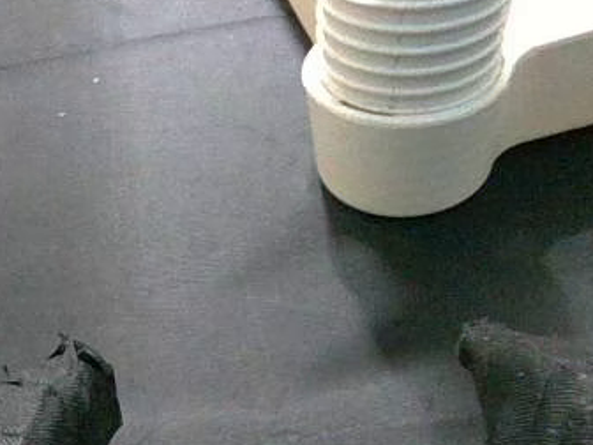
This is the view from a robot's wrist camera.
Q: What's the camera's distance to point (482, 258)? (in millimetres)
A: Around 199 millimetres.
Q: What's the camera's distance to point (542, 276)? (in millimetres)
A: Around 192 millimetres.
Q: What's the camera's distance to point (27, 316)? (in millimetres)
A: Around 199 millimetres.
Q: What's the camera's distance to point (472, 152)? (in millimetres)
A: Around 201 millimetres.
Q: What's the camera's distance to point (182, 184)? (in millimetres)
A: Around 236 millimetres.
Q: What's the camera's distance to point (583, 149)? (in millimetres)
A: Around 228 millimetres.
